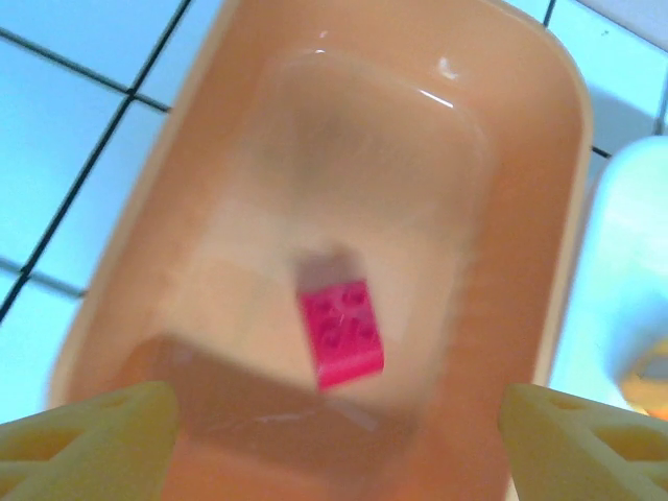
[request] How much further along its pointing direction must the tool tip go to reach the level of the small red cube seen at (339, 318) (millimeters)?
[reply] 86 millimeters.
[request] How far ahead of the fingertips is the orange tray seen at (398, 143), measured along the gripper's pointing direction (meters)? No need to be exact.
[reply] 0.16 meters.
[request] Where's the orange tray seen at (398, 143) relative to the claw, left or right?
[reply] Right.
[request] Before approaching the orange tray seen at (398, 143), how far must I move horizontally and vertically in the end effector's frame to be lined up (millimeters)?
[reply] Right 34 millimeters, then up 25 millimeters.
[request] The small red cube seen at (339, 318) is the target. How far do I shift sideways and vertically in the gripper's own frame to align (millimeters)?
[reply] Right 2 millimeters, then down 38 millimeters.
